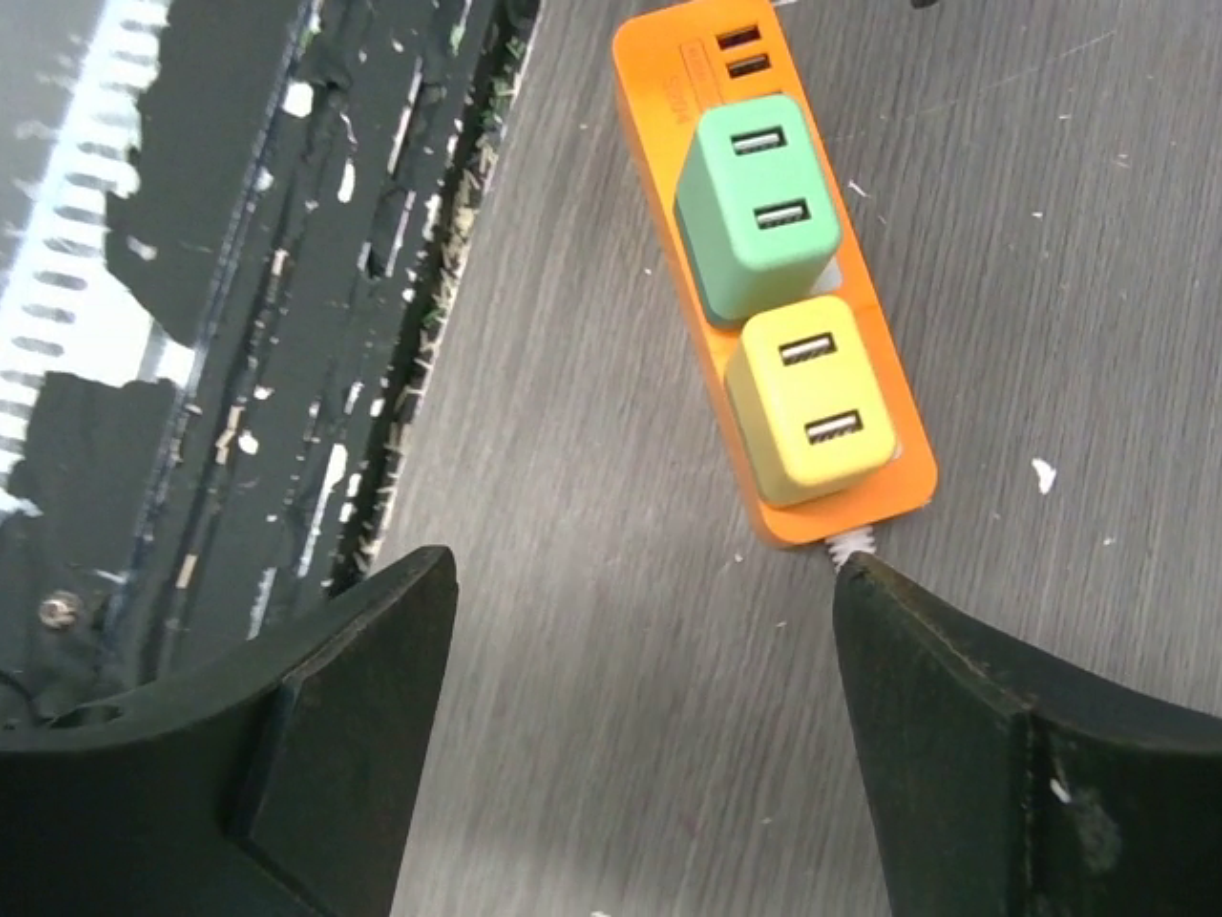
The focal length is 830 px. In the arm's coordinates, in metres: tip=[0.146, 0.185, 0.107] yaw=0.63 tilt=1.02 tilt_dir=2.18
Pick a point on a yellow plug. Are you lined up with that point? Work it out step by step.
Yellow plug: pixel (802, 381)
Where the gripper would land if it went straight down: (632, 575)
Gap right in the image ≈ 0.036 m
Gap up in the image ≈ 0.041 m
Image right, in the arm's axes = (cos(yaw), sin(yaw)) = (cos(0.63), sin(0.63)) = (0.808, 0.589)
Image up, in the arm's axes = (-sin(yaw), cos(yaw)) = (-0.589, 0.808)
Move = gap right · image right + gap up · image up = 0.036 · (0.808, 0.589) + 0.041 · (-0.589, 0.808) = (0.005, 0.054) m
New position = tip + move = (0.146, 0.185) + (0.005, 0.054) = (0.151, 0.239) m
Distance to move = √(0.005² + 0.054²) = 0.054 m
Lined up (within 0.02 m)? 0.054 ≥ 0.02, so no
